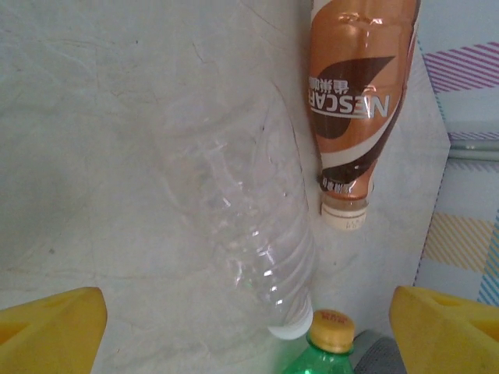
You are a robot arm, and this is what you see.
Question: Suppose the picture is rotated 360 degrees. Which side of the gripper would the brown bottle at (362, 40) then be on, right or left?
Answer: Right

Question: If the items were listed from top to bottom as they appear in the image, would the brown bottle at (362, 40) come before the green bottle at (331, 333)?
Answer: Yes

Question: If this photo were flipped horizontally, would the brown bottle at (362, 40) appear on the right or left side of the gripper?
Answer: Left

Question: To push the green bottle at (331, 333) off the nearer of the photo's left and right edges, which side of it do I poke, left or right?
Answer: Left

